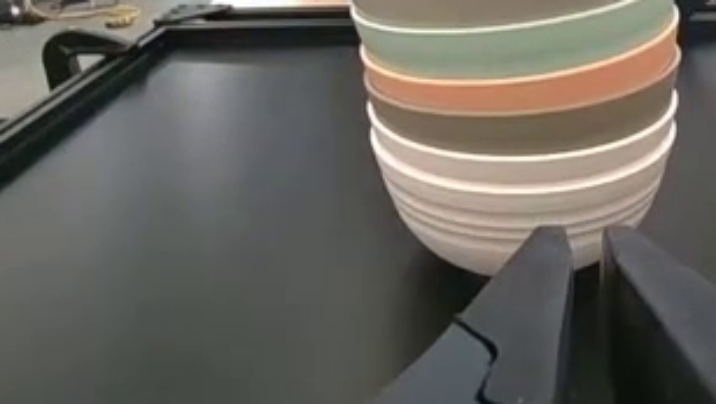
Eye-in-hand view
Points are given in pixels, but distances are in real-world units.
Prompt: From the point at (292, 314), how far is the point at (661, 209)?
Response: Around 0.219 m.

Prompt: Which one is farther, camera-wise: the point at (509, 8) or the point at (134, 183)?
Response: The point at (134, 183) is further away.

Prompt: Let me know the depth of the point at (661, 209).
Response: Depth: 0.430 m.

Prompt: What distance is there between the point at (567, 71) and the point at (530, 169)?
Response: About 0.046 m, straight-line.

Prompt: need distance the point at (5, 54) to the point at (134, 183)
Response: Around 3.729 m, point to point.

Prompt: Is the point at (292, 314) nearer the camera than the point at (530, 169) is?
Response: nope

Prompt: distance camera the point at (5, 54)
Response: 3.895 m from the camera.

